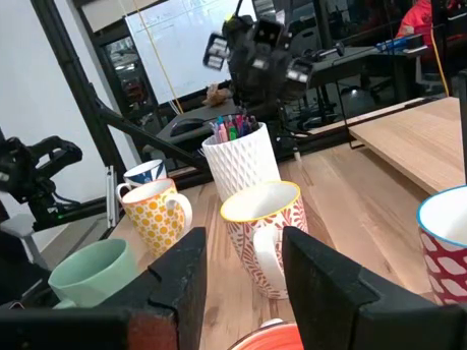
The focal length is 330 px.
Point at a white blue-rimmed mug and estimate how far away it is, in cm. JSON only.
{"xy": [148, 172], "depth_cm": 62.1}
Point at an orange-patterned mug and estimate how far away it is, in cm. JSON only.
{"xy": [157, 208], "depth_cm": 47.1}
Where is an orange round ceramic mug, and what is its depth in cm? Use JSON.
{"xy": [270, 346], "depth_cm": 18.3}
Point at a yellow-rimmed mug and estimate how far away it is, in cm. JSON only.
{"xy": [252, 232], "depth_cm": 30.8}
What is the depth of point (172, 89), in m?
3.272
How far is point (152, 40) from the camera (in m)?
3.138
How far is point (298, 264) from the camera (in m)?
0.088
